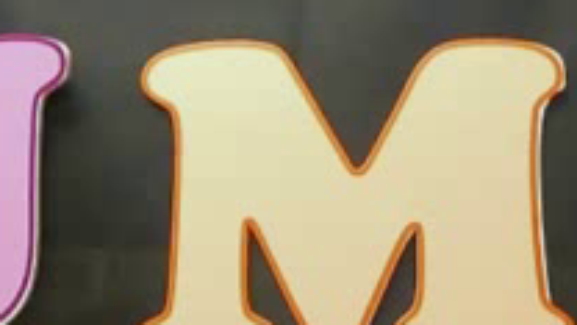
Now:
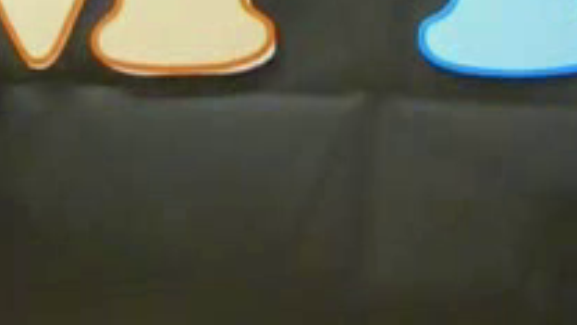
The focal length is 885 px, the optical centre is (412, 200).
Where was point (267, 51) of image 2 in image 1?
out of view
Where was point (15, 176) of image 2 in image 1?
out of view
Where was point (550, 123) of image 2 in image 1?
out of view
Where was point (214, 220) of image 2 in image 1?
out of view
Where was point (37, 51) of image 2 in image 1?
out of view
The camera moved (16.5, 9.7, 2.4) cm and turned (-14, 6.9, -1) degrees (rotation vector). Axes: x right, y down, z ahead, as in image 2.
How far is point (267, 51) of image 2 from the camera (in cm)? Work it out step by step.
In image 1: out of view, so can't triangulate
Depth by eye ≈ 72.6 cm
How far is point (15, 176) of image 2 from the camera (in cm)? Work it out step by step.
In image 1: out of view, so can't triangulate
Depth by eye ≈ 71.7 cm
